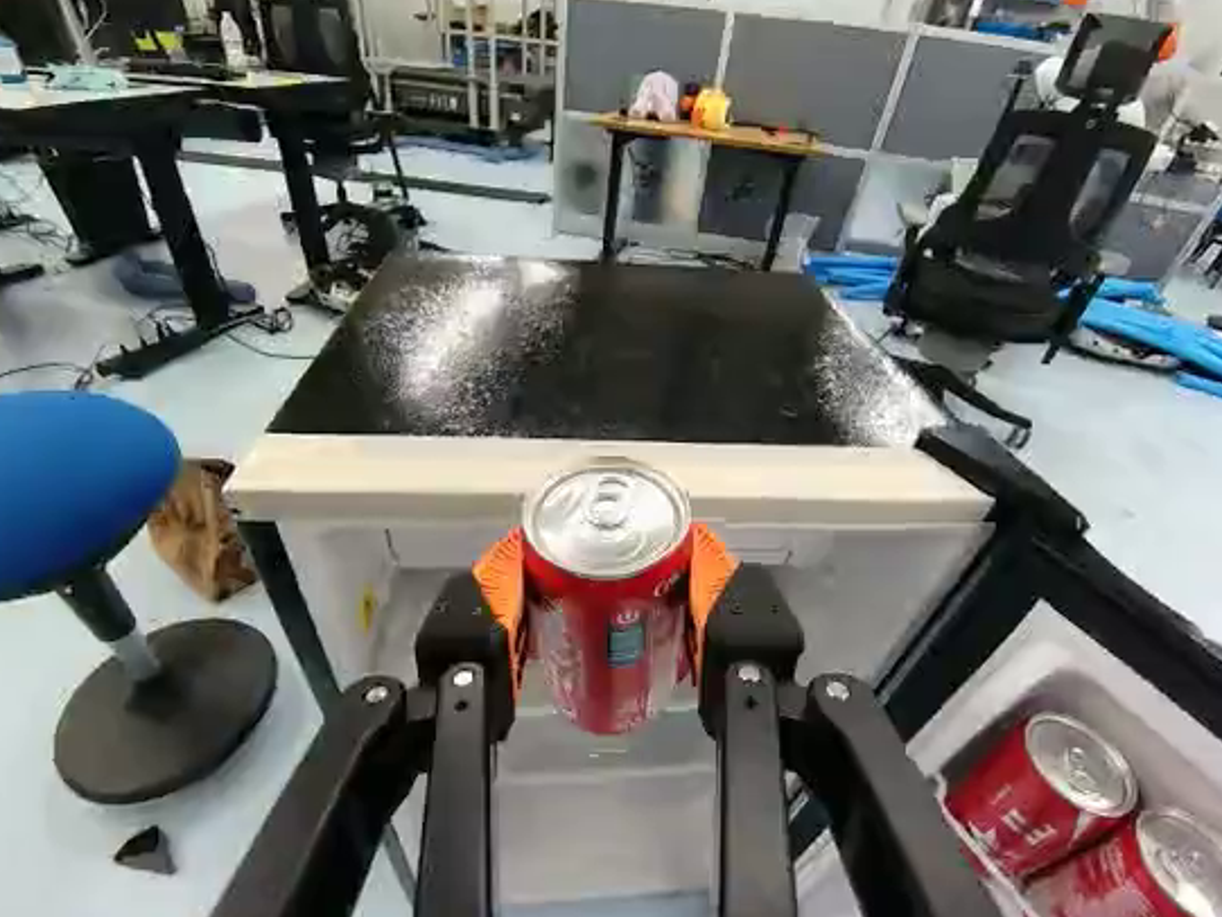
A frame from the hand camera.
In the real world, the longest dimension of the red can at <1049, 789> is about 9.1 centimeters.
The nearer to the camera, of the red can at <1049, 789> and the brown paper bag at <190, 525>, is the red can.
